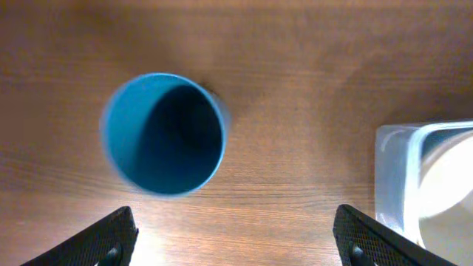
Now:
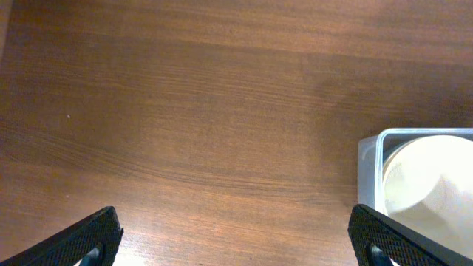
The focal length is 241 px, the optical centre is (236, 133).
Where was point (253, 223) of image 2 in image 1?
[247, 236]
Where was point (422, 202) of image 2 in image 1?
[460, 205]
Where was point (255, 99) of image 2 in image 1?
[235, 82]
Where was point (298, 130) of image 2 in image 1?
[296, 119]
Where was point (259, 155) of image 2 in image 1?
[248, 156]
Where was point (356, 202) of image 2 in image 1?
[372, 204]
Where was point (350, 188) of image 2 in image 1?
[365, 188]
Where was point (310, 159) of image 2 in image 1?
[313, 155]
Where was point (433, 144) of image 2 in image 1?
out of view
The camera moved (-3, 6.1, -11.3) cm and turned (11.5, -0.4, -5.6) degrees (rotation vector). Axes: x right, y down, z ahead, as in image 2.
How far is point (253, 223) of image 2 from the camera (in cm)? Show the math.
In image 1: (247, 236)
Lens distortion: small
Without the rotation = (247, 236) rotated by (-11.5, 0.4, 5.6) degrees = (236, 300)
Parallax in y = 300 − 223 = 77 px
Pixels from centre = 300 − 133 = 167 px
Depth = (focal length × move down − pixels from centre × move ahead) / parallax = (241 × 6.1 − 167 × (-11.3)) / 77 = (1470.1 − (-1887.1)) / 77 = 3357.2 / 77 = 43.6 cm
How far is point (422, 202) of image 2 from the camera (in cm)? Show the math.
In image 1: (460, 205)
Lens distortion: small
Without the rotation = (460, 205) rotated by (-11.5, 0.4, 5.6) degrees = (474, 287)
Parallax in y = 287 − 202 = 85 px
Pixels from centre = 287 − 133 = 154 px
Depth = (focal length × move down − pixels from centre × move ahead) / parallax = (241 × 6.1 − 154 × (-11.3)) / 85 = (1470.1 − (-1740.2)) / 85 = 3210.3 / 85 = 37.8 cm
